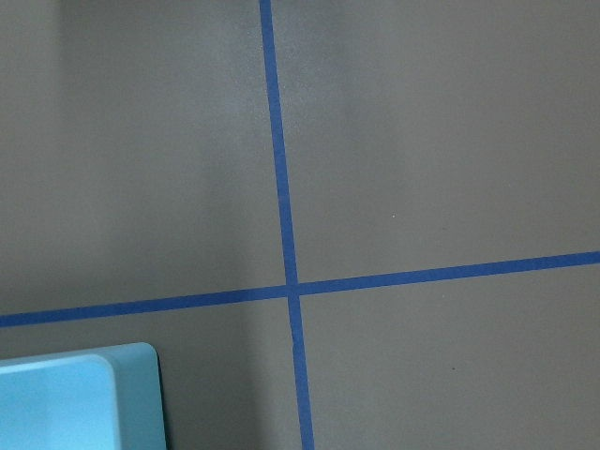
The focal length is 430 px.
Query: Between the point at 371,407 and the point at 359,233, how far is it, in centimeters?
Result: 14.7 centimeters
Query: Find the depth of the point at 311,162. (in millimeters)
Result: 383 millimeters
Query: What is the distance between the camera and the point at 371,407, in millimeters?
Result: 365 millimeters
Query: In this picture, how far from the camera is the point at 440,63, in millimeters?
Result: 391 millimeters
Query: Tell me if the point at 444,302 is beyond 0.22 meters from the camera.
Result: yes
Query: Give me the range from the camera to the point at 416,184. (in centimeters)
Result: 38.1 centimeters
